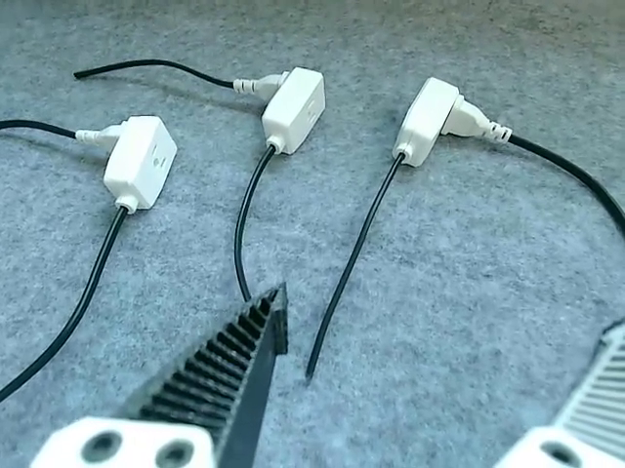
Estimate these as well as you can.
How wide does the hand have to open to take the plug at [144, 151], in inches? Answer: Approximately 1.3 in
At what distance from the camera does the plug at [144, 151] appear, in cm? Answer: Approximately 24.0 cm
